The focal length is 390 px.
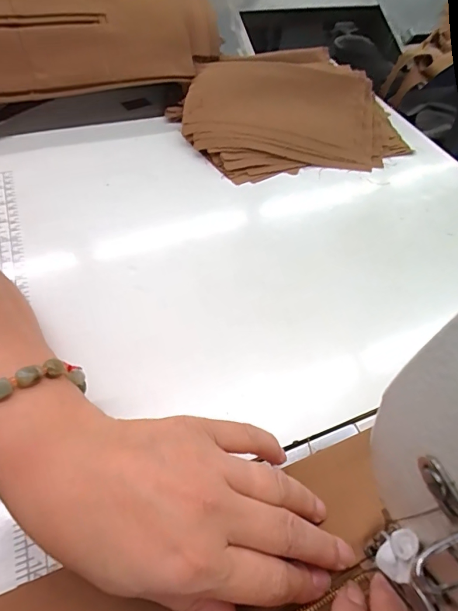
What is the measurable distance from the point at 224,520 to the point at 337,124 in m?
0.45

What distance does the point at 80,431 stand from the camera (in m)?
0.19

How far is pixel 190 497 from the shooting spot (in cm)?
17.4

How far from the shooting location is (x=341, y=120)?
47.0 cm

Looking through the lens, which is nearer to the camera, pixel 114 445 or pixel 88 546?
pixel 88 546

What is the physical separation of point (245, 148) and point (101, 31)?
0.20m

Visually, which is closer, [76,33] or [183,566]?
[183,566]

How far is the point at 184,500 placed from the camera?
0.17 meters

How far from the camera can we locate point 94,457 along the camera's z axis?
18.4 centimetres

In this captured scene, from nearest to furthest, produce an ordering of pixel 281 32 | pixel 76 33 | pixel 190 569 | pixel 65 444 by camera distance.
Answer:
pixel 190 569 < pixel 65 444 < pixel 76 33 < pixel 281 32

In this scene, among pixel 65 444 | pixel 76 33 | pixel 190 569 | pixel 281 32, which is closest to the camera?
pixel 190 569

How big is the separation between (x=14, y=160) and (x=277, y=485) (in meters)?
0.40

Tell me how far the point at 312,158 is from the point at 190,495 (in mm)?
380

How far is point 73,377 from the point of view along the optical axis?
0.23m

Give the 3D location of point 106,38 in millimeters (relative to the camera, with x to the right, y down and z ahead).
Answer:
(-137, -297, 433)

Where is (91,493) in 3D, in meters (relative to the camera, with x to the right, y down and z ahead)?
(-0.062, 0.084, 0.174)

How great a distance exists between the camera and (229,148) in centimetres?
42.0

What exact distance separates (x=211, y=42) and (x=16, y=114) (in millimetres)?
242

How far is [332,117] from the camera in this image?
0.47m

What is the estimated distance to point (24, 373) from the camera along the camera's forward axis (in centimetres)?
19.9

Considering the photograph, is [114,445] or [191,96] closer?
[114,445]

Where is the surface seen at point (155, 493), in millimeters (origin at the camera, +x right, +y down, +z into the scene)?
(-33, 85, 175)

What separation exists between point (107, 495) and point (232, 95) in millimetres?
416
